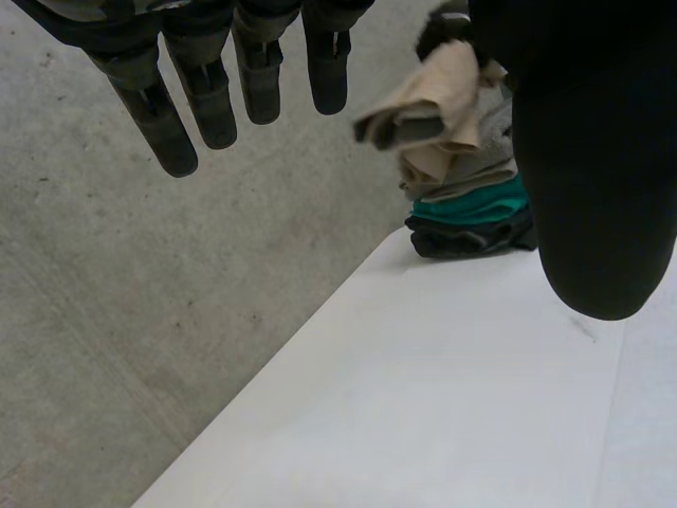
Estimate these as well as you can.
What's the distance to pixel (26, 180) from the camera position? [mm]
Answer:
546 millimeters
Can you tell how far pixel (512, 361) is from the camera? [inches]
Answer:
16.0 inches
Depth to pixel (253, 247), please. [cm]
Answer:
76.1 centimeters
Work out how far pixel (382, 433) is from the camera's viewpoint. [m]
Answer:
0.417 meters
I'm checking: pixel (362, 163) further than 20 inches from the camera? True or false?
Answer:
true
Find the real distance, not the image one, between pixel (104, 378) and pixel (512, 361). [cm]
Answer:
52.5 centimeters
